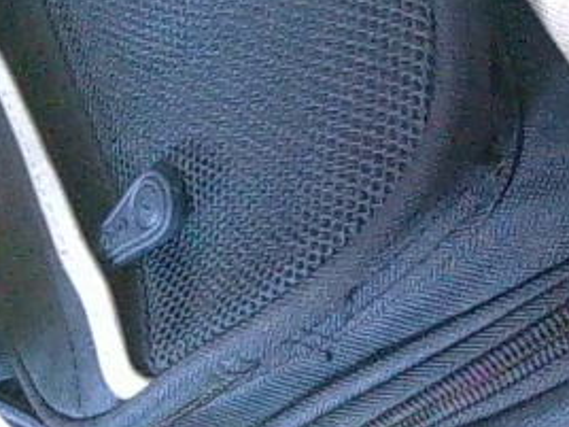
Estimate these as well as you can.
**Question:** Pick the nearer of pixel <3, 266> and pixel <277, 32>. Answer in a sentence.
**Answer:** Of the two, pixel <3, 266> and pixel <277, 32>, the one nearest the camera is pixel <277, 32>.

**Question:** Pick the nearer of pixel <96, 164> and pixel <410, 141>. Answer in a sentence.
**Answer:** Of the two, pixel <96, 164> and pixel <410, 141>, the one nearest the camera is pixel <410, 141>.

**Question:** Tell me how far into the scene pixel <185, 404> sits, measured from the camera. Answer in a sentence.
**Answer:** The camera sees pixel <185, 404> at a depth of 16.2 centimeters.

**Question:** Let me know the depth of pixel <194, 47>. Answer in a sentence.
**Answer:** Along the camera's viewing axis, pixel <194, 47> is 15.8 centimeters out.

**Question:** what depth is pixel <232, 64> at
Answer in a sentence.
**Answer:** Pixel <232, 64> is at a depth of 15.1 centimeters.

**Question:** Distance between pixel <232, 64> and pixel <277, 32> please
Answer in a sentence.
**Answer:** The distance of pixel <232, 64> from pixel <277, 32> is about 1.2 centimeters.

